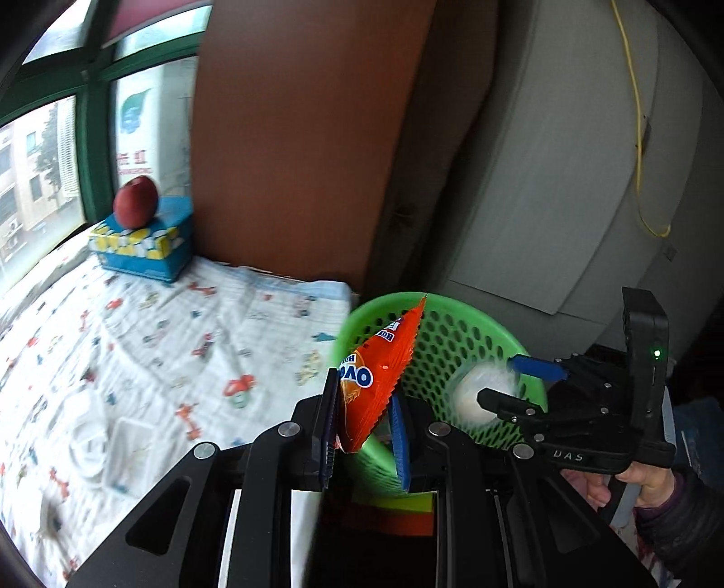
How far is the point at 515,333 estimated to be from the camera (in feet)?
2.487

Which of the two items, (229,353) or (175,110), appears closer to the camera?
(229,353)

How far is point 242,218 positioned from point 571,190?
26.27 inches

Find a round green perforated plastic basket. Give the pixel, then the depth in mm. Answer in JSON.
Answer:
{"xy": [470, 337], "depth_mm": 395}

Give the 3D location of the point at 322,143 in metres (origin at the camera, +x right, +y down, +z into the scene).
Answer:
(-0.049, -0.204, 0.300)

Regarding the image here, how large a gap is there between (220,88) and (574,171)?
26.73 inches

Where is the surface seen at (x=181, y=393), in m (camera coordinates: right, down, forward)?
(-0.205, 0.098, 0.259)

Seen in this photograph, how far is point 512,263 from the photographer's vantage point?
605 mm

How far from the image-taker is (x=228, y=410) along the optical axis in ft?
0.845

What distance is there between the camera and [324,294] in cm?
40.8

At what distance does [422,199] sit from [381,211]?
33.8cm

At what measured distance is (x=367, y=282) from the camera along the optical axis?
43.8 cm

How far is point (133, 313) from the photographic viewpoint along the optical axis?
321 millimetres

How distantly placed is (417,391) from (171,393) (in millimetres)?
399

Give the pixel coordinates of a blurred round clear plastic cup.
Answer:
(472, 392)

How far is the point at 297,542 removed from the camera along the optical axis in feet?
0.553

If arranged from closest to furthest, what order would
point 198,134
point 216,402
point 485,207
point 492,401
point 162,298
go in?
1. point 492,401
2. point 216,402
3. point 198,134
4. point 162,298
5. point 485,207

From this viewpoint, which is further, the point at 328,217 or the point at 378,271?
the point at 378,271

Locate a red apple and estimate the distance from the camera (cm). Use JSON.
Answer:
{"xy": [135, 207], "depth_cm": 31.0}

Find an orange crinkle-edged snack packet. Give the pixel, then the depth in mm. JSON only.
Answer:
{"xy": [378, 377], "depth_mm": 107}

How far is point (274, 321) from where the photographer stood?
1.187 feet
